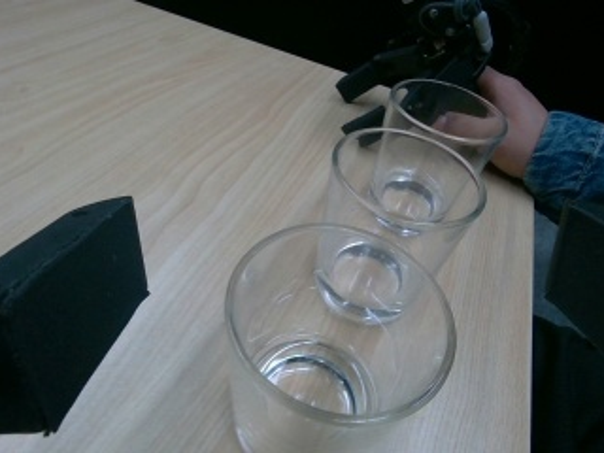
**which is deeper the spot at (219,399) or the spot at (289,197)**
The spot at (289,197)

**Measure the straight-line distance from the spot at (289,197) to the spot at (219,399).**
149 millimeters

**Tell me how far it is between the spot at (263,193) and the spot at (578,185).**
252 millimeters

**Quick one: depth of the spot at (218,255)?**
247 millimeters

